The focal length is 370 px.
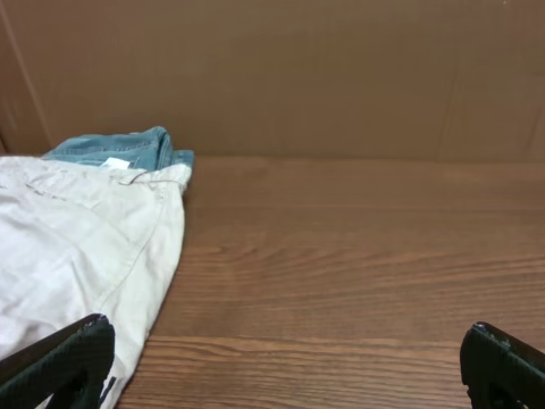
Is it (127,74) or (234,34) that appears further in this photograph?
(127,74)

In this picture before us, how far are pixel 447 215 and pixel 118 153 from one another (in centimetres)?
46.9

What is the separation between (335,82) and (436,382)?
0.441m

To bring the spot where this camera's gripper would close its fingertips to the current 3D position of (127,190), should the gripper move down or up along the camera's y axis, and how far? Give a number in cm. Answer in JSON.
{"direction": "up", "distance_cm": 5.1}

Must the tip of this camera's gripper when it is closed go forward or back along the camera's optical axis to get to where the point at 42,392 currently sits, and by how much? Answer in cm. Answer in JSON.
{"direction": "back", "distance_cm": 2.4}

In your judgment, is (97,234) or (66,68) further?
(66,68)

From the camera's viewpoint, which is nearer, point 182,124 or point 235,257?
point 235,257

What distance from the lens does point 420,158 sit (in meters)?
0.612

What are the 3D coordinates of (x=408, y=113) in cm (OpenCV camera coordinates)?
(21.6, -14.6, 57.6)

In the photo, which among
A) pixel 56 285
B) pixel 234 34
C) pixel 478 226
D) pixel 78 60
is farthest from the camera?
pixel 78 60

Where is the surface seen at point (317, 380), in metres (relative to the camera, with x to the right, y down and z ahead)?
(0.033, 0.129, 0.268)

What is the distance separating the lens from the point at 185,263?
0.393m

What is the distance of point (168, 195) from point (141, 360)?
0.669 ft

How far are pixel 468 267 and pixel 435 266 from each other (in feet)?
0.112

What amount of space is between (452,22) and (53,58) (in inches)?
24.05

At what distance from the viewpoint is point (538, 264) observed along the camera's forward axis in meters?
0.374

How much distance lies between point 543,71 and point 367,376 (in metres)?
0.531

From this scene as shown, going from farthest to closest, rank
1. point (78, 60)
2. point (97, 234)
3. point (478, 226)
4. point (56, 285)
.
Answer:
point (78, 60)
point (478, 226)
point (97, 234)
point (56, 285)

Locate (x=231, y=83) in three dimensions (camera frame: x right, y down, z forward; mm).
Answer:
(-65, -191, 586)

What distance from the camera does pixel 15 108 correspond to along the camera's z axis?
2.144ft

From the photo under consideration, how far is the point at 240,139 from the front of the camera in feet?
2.070

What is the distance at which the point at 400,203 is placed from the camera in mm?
492

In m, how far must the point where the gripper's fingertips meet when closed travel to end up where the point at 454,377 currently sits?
0.236

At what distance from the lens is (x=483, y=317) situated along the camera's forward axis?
314 millimetres

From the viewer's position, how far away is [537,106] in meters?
0.549

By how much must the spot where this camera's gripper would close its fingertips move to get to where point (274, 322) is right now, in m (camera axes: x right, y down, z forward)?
(-0.002, 0.068, 0.223)

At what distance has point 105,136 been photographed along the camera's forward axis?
23.19 inches
